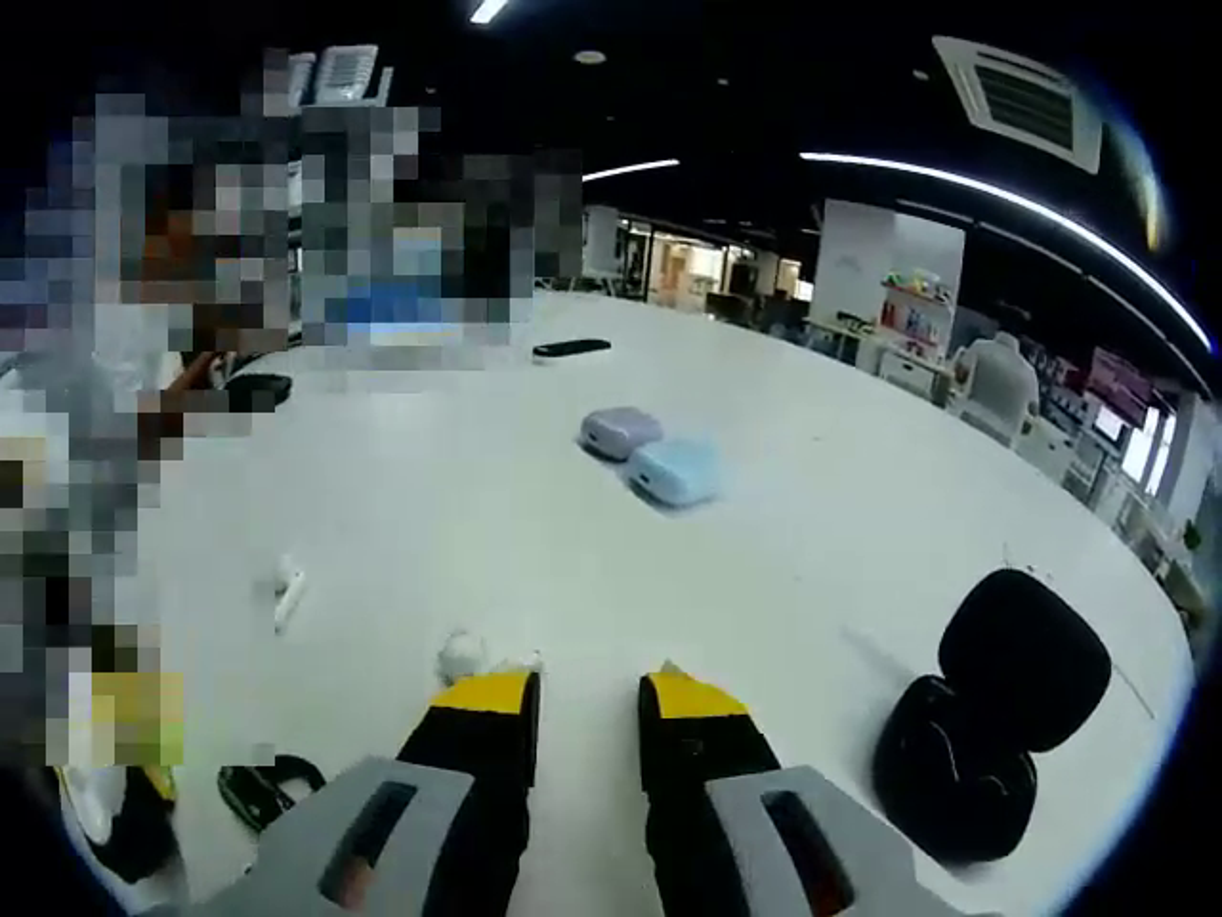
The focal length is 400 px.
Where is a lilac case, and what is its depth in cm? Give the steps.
Position in the image: (619, 430)
Edges: (579, 434), (661, 434)
Apparent size = 661 − 579 = 82 px
Real size ≈ 5.5 cm
Distance from the camera = focal length × real size / apparent size = 400 × 5.5 / 82 = 26.8 cm
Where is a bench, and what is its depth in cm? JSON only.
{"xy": [764, 575], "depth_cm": 17.5}
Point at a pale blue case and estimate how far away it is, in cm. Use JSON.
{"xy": [673, 472], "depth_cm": 21.3}
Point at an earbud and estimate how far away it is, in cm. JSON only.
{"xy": [464, 658], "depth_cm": 12.2}
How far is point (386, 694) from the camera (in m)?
0.108
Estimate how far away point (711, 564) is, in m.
0.180
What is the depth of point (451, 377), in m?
0.393
